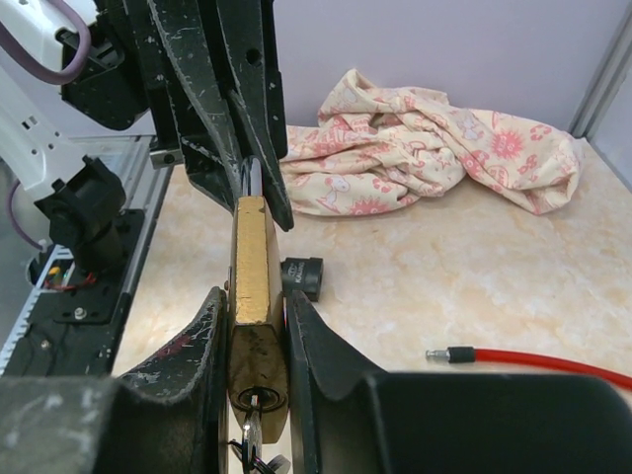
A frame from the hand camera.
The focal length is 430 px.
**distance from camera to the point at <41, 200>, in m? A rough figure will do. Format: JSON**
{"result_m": 0.43}

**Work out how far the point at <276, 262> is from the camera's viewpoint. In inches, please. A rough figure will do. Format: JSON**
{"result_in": 5}

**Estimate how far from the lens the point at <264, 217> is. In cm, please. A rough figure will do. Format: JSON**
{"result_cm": 13}

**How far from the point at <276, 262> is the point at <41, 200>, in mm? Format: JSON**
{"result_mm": 423}

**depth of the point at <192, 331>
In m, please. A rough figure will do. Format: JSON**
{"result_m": 0.10}

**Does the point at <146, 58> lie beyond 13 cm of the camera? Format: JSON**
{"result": true}

